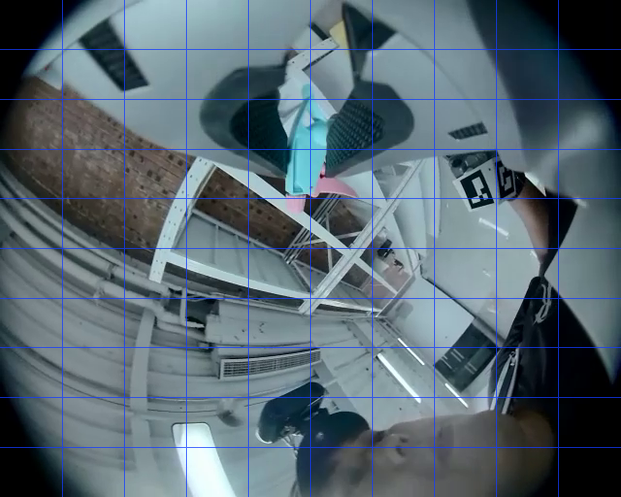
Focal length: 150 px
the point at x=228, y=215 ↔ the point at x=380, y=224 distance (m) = 1.2
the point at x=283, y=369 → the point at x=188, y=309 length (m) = 1.2
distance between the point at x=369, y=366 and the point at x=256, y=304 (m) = 2.9
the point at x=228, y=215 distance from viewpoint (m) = 1.1
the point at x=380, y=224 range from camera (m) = 1.0
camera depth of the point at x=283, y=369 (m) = 1.2
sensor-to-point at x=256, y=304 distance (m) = 1.6
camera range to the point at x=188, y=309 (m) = 1.2
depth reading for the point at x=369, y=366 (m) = 2.5
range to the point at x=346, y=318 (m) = 3.6
